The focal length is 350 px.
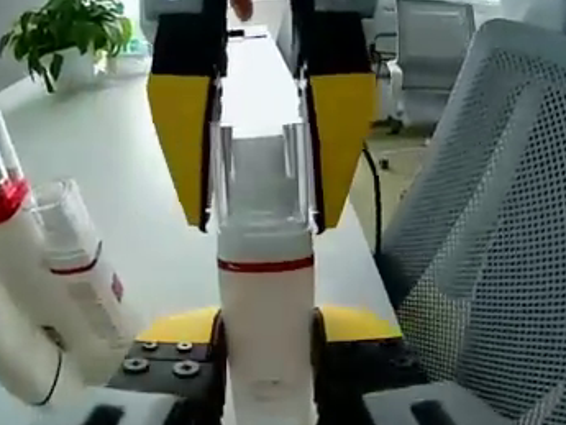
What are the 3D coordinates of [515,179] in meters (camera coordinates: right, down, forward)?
(0.136, -0.013, 0.169)

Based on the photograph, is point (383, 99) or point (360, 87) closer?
point (360, 87)

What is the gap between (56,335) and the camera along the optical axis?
168 mm

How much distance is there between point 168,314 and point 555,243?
0.24m

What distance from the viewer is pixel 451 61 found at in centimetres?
144.4

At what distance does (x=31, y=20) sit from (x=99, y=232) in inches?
30.08

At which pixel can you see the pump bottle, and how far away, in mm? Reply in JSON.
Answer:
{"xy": [264, 297], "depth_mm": 98}

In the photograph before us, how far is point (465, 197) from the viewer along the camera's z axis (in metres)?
0.20

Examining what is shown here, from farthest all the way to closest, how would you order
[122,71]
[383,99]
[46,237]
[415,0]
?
[383,99] → [415,0] → [122,71] → [46,237]

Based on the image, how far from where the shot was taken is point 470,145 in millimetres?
196

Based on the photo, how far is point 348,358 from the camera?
8.2cm

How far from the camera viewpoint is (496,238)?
0.18 metres

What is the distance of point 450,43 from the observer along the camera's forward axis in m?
1.41

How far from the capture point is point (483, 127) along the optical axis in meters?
0.19

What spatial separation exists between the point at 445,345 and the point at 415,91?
1.56 metres

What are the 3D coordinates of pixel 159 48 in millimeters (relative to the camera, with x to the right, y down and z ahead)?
(-38, -50, 93)

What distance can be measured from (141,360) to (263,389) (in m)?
0.05
